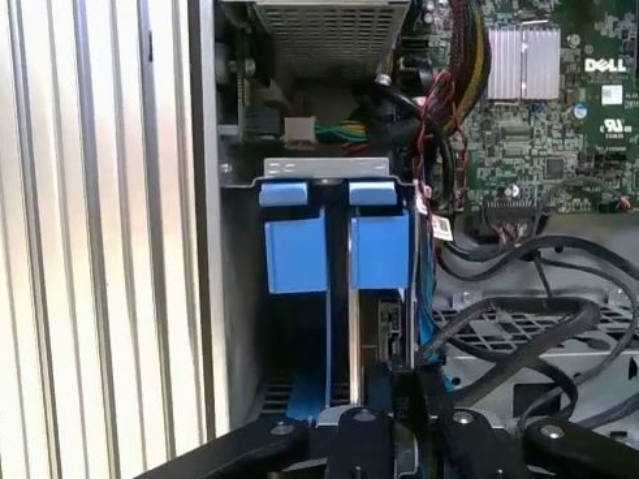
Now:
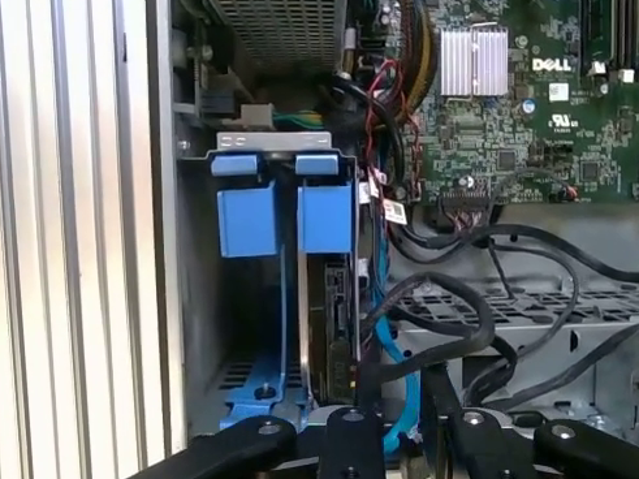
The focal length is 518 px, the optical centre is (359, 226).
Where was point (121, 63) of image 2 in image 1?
[147, 63]
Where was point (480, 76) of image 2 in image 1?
[529, 78]
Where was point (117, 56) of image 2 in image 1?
[143, 55]
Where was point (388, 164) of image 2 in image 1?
[433, 176]
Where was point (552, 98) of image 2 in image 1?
[605, 101]
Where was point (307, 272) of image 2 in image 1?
[359, 308]
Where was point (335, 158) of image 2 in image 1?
[392, 186]
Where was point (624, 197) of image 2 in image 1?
out of view
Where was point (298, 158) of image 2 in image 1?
[352, 186]
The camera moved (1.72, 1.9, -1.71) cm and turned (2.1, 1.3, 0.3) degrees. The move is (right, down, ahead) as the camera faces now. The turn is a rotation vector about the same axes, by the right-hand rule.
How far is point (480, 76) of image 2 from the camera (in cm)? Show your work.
Match in image 1: (529, 78)
Lens distortion: small
With the camera's turn undone = (529, 78) rotated by (-2.1, -1.3, -0.3) degrees = (514, 98)
Parallax in x = 514 − 480 = 34 px
Pixels from centre = 514 − 359 = 155 px
Depth = (focal length × move right − pixels from centre × move ahead) / parallax = (518 × 1.72 − 155 × (-1.71)) / 34 = (890.96 − (-265.05)) / 34 = 1156.01 / 34 = 34.0 cm
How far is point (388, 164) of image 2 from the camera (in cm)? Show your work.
Match in image 1: (433, 176)
Lens distortion: small
With the camera's turn undone = (433, 176) rotated by (-2.1, -1.3, -0.3) degrees = (421, 195)
Parallax in x = 421 − 388 = 33 px
Pixels from centre = 421 − 359 = 62 px
Depth = (focal length × move right − pixels from centre × move ahead) / parallax = (518 × 1.72 − 62 × (-1.71)) / 33 = (890.96 − (-106.02)) / 33 = 996.98 / 33 = 30.2 cm
